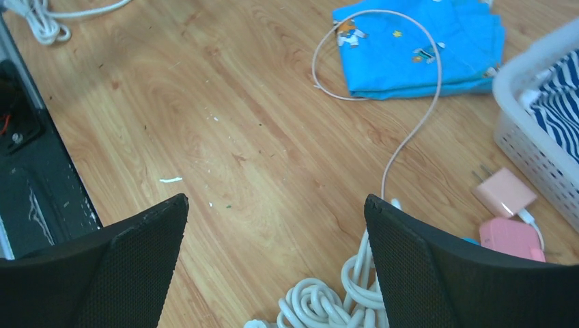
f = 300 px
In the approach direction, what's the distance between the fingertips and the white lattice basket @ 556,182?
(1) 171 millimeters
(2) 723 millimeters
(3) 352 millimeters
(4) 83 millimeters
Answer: (4)
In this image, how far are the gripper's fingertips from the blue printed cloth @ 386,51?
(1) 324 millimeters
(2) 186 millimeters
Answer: (1)
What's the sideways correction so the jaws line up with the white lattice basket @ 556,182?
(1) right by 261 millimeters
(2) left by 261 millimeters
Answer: (1)
